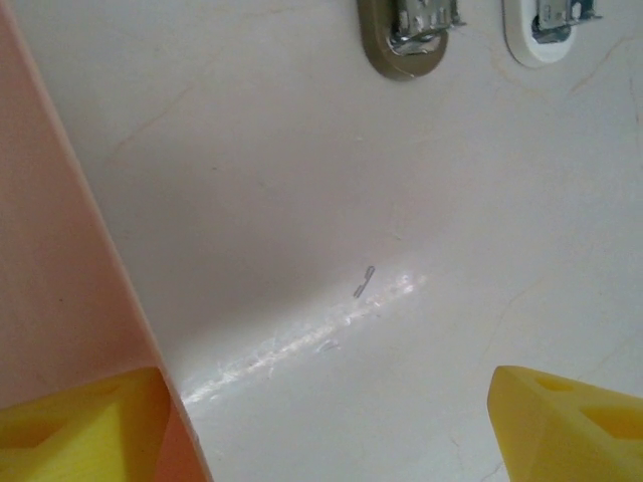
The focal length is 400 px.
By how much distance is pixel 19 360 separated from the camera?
0.10 meters

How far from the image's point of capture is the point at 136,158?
0.10 meters

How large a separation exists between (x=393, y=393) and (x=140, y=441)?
0.09m

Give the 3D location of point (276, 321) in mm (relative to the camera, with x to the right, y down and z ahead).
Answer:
(-14, 26, 127)

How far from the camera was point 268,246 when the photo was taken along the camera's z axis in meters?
0.12

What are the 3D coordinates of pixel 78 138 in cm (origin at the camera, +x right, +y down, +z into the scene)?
(-6.1, -2.6, 9.9)

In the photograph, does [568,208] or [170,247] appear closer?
[170,247]

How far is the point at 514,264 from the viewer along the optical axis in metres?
0.16

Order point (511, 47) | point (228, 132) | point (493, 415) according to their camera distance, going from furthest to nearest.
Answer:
point (511, 47) → point (228, 132) → point (493, 415)

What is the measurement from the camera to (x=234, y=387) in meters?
0.12

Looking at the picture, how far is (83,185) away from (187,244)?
1.18 inches

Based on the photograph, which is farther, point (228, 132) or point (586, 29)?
point (586, 29)

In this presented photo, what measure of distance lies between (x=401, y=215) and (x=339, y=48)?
0.189 ft

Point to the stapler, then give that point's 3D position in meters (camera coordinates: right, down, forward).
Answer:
(404,41), at (0.024, -0.059, 0.117)

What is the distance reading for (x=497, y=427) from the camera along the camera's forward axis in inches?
3.55

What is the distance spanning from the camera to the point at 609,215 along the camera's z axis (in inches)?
7.07

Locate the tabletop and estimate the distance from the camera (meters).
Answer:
[302,151], 0.121 meters

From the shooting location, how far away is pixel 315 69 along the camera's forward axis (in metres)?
0.12

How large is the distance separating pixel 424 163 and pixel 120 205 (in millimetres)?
97
